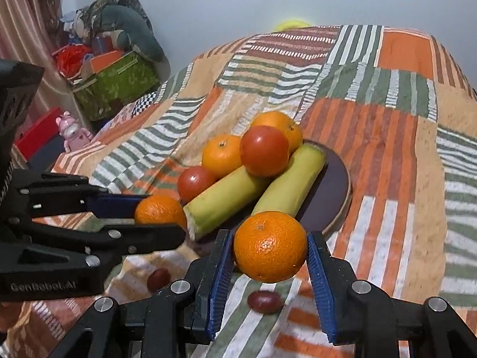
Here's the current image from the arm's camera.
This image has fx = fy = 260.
Which has the lower depth value, the orange at pixel 269,243 or the green box?

the orange

The green box at pixel 118,85 to the orange at pixel 269,243, how far, in inches? No need to be exact.

~63 inches

